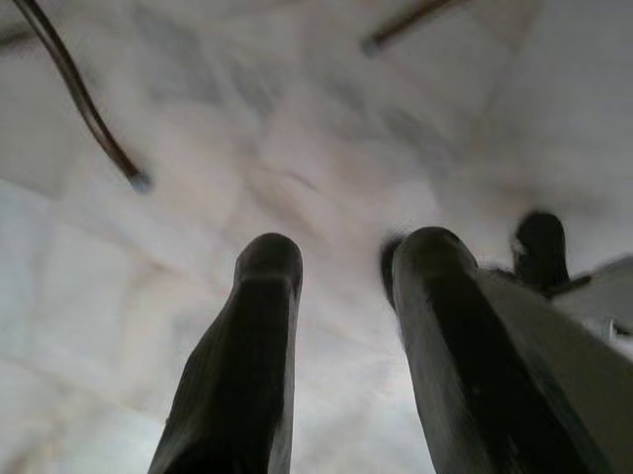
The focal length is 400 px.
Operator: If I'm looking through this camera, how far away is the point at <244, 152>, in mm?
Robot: 595 mm
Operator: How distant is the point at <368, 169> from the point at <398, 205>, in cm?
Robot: 6.9 cm
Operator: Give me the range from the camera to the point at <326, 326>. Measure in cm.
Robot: 60.4 cm
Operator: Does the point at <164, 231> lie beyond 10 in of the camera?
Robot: yes
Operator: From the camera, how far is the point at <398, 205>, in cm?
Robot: 58.7 cm
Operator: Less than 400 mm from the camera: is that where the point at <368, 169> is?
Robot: no
